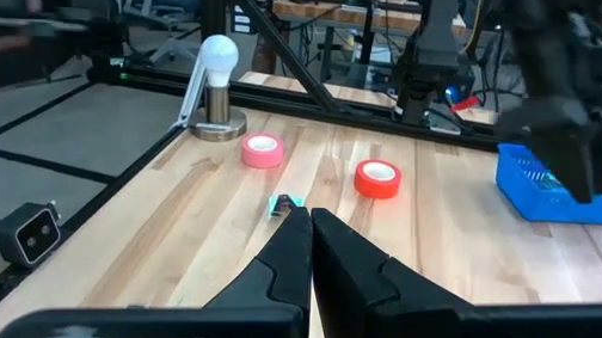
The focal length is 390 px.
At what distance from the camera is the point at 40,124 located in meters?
2.247

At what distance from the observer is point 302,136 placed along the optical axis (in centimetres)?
65.6

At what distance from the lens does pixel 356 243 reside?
0.275 feet

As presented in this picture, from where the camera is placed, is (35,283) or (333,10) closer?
(35,283)

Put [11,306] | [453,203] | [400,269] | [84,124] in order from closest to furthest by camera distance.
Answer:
[400,269], [11,306], [453,203], [84,124]

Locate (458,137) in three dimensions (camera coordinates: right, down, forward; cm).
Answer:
(26.3, -5.3, 66.7)

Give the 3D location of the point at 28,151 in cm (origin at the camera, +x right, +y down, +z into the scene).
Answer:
(-146.7, -9.6, 200.5)

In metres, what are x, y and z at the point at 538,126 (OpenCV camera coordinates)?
(0.186, -0.034, 0.313)

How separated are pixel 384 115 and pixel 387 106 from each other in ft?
0.127

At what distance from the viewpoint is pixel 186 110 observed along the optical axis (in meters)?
0.647

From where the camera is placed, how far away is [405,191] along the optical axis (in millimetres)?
547

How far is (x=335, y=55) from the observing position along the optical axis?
3.080 meters

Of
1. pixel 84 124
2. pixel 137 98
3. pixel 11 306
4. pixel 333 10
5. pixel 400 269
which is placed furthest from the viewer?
pixel 137 98

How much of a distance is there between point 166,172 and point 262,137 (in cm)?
14.7

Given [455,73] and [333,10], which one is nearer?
[455,73]

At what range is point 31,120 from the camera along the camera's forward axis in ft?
7.528

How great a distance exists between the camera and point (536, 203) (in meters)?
0.495

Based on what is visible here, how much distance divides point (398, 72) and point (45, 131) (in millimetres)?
2249

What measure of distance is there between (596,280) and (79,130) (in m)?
2.452

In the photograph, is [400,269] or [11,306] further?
[11,306]

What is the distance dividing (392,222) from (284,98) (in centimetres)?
35.2

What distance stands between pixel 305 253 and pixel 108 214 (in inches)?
17.16

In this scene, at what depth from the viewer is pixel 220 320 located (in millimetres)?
34
